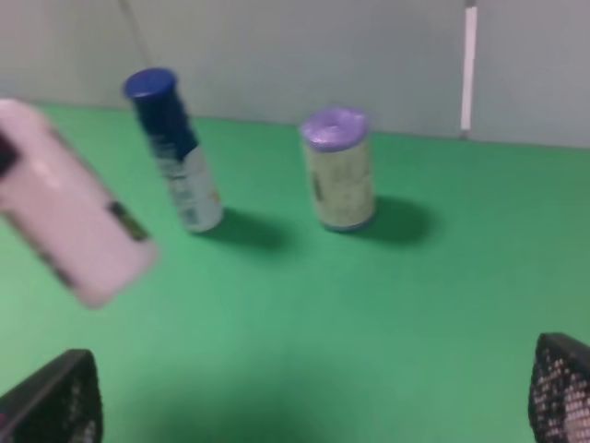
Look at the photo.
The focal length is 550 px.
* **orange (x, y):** Can't see any orange
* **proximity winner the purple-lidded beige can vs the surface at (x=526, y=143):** purple-lidded beige can
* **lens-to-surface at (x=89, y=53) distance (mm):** 725
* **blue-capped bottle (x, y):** (x=171, y=149)
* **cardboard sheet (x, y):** No cardboard sheet in this image
